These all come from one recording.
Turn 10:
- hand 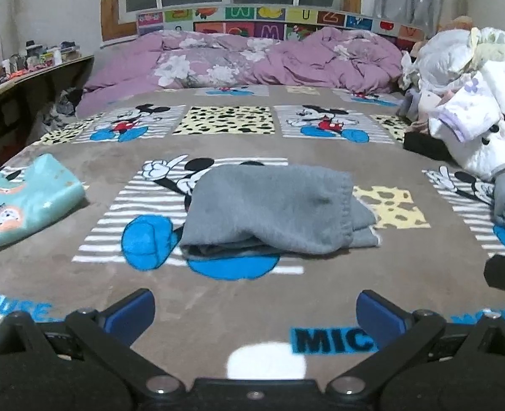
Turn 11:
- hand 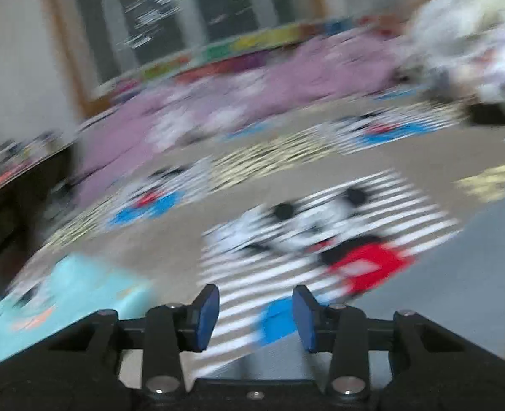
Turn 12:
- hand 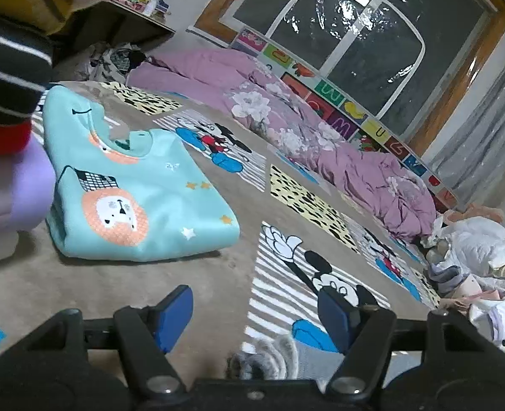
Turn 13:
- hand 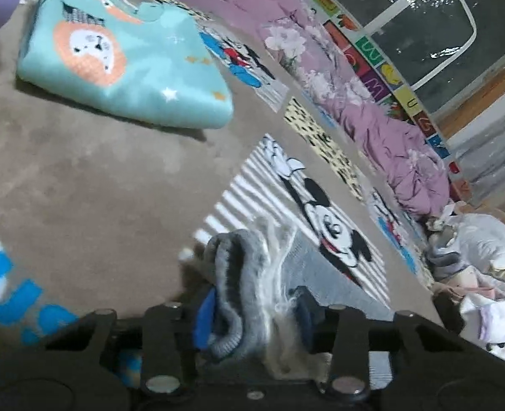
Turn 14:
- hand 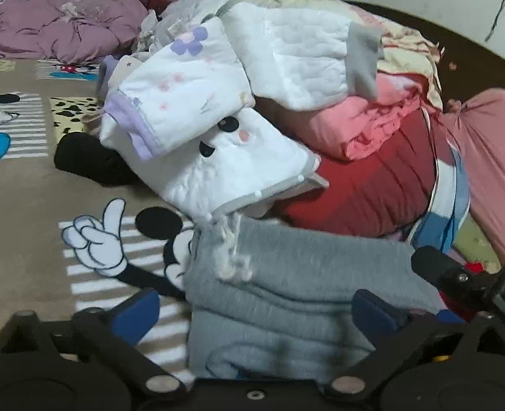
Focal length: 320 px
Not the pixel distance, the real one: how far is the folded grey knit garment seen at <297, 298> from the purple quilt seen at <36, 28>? 1.20 m
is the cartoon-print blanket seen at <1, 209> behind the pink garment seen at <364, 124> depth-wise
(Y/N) N
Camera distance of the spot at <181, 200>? 0.37 m
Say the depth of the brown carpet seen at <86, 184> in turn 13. 0.16 m
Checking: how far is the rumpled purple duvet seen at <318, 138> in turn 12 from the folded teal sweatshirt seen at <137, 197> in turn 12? 1.27 m
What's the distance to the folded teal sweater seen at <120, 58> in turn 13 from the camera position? 0.20 m
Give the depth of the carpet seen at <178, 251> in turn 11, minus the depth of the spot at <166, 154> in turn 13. 0.20 m
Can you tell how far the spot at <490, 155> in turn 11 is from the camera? 0.43 m
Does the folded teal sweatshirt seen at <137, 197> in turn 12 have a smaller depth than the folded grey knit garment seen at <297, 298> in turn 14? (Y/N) N
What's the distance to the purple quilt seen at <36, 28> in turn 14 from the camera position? 0.78 m
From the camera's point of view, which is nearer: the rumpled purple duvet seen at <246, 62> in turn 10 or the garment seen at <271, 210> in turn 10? the garment
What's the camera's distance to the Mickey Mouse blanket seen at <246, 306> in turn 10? 0.32 m
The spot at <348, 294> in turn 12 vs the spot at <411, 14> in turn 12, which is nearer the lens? the spot at <348, 294> in turn 12
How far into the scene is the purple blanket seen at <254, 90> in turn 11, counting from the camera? 1.32 m
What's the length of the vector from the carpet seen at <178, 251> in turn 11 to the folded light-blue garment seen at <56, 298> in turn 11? 0.19 m
